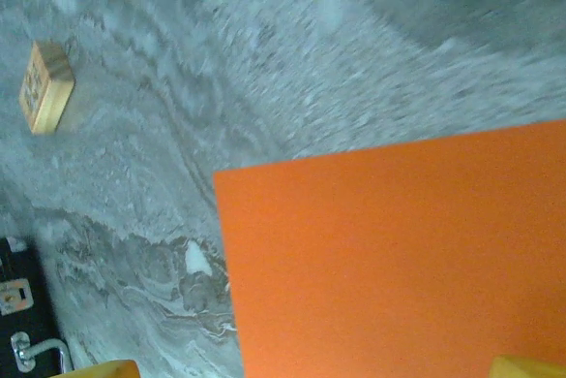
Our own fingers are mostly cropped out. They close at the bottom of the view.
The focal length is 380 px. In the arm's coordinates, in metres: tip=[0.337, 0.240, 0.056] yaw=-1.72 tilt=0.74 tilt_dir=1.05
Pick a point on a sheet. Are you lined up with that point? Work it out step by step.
Sheet: pixel (416, 291)
Where the gripper would land if lowered straight down: (394, 321)
Gap right in the picture ~ 0.007 m
Gap up in the picture ~ 0.012 m
Picture right, in the arm's axes = (cos(yaw), sin(yaw)) = (cos(-1.72), sin(-1.72)) = (-0.149, -0.989)
Picture up, in the arm's axes = (-sin(yaw), cos(yaw)) = (0.989, -0.149)
Move = gap right * picture right + gap up * picture up = 0.007 * (-0.149, -0.989) + 0.012 * (0.989, -0.149) = (0.011, -0.009) m
Goal = tip + move = (0.337, 0.240) + (0.011, -0.009) = (0.348, 0.231) m
Length of the move = sqrt(0.011**2 + (-0.009)**2) = 0.014 m
Lined up (within 0.02 m)? 0.014 < 0.02, so yes
